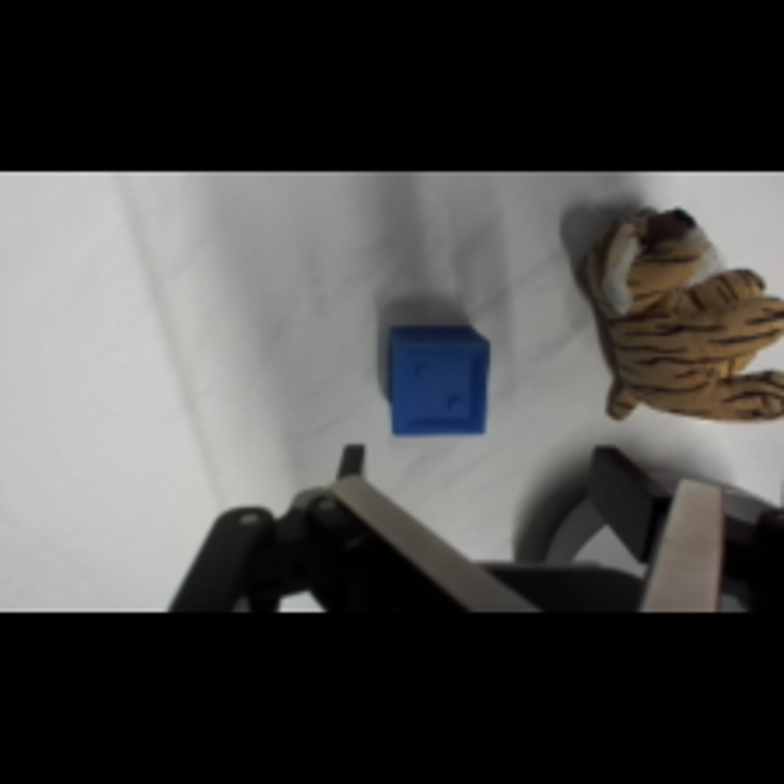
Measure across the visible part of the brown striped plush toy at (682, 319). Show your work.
Real span ≈ 11.6 cm
Endpoints: (682, 211), (682, 414)
Span in pixels = 414 - 211 = 203 px
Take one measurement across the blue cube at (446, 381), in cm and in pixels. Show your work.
Real span ≈ 5.5 cm
Endpoints: (390, 381), (484, 381)
Span in pixels = 484 - 390 = 94 px
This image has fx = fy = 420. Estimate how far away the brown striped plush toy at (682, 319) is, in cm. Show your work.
Distance from the camera = focal length · real span / span in pixels = 420 · 11.6 / 203 = 24.0 cm
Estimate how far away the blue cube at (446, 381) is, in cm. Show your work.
Distance from the camera = focal length · real span / span in pixels = 420 · 5.5 / 94 = 24.6 cm
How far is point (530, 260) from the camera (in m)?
0.275
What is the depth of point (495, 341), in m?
0.289
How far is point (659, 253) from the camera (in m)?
0.228
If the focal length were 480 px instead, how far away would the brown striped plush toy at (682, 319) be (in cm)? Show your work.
Distance from the camera = focal length · real span / span in pixels = 480 · 11.6 / 203 = 27.4 cm
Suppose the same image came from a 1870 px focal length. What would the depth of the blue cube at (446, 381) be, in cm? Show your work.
Distance from the camera = focal length · real span / span in pixels = 1870 · 5.5 / 94 = 109.4 cm
